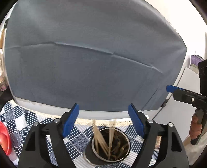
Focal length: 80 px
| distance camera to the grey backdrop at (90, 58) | 267 millimetres. |
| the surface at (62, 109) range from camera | 370 millimetres. |
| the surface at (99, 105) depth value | 403 millimetres. |
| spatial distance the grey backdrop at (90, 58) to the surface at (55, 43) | 141 millimetres. |
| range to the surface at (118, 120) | 415 millimetres. |
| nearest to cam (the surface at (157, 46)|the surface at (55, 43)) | The surface at (55, 43). |
